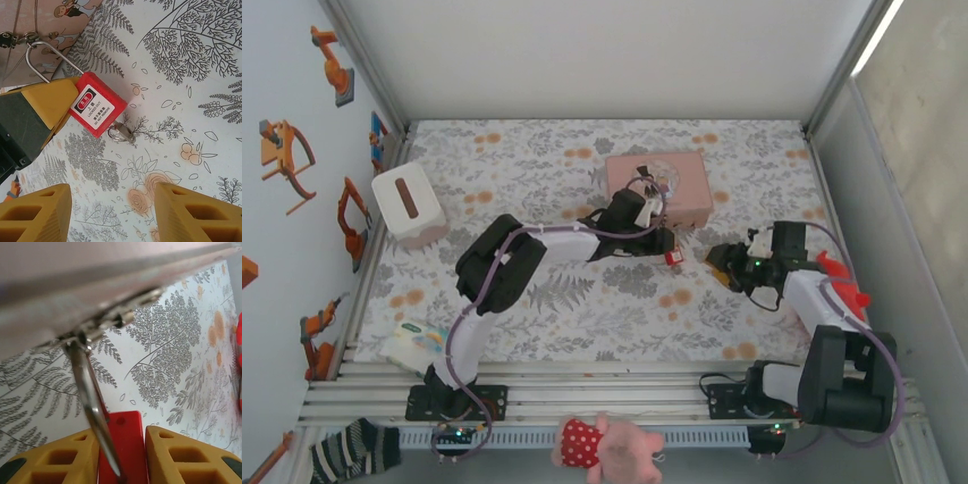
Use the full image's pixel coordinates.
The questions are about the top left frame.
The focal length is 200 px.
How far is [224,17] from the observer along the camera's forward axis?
0.11 m

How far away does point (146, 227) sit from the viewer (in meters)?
0.21

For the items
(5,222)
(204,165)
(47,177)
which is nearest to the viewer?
(5,222)

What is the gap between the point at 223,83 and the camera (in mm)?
118

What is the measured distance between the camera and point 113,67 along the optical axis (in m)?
0.19

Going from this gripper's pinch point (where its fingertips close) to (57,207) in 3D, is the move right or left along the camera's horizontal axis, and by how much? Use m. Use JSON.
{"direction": "left", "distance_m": 0.019}

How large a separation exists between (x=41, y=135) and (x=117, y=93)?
3.14 inches

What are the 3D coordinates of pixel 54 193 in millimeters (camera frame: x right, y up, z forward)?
(-26, -29, 78)

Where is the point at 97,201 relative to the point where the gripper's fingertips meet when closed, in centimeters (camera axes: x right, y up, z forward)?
(-2.9, -7.9, 18.4)

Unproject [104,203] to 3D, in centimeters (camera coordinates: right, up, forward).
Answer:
(-2.1, -10.9, 26.2)

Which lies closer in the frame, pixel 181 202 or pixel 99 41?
pixel 181 202

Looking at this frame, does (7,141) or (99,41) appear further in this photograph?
(99,41)

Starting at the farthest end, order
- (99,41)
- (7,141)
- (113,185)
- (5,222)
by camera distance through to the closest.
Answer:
(113,185), (99,41), (7,141), (5,222)

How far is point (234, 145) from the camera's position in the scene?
0.12m

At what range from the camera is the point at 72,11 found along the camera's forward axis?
17.0 centimetres

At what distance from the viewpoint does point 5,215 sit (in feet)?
0.21

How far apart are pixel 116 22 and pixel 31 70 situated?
5.03 inches

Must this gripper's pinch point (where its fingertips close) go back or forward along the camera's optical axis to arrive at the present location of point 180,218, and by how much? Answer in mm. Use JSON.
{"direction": "back", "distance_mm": 31}

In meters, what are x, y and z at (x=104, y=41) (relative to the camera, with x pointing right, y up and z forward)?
(-0.015, 0.075, 0.186)

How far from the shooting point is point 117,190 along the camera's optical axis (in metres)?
0.23

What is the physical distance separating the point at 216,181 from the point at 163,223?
0.238 feet

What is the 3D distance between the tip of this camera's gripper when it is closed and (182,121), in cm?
7.8

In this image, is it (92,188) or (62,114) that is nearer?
(62,114)

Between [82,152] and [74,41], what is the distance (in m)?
0.14

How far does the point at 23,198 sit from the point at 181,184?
12.3 centimetres

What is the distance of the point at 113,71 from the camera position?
187 millimetres

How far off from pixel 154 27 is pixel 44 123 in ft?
0.35
